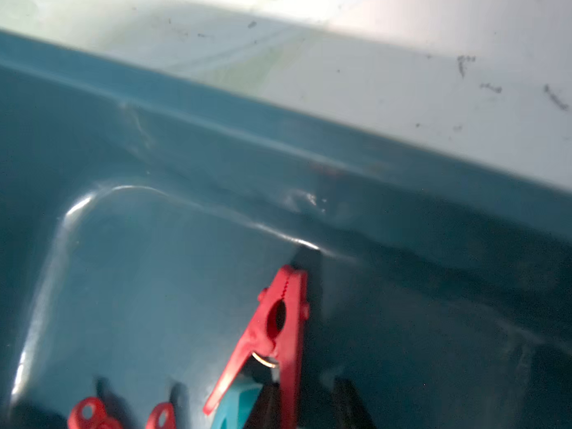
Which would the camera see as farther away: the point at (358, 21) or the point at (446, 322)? Between the point at (446, 322) and the point at (358, 21), the one that lies farther from the camera is the point at (358, 21).
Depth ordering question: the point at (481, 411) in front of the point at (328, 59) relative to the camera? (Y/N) Y
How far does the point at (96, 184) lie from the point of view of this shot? In this image, the depth of the point at (96, 184) is roughly 4.6 inches.
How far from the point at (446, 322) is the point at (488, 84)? Going straight from the point at (488, 84) to the point at (446, 322) covers 3.1 inches.
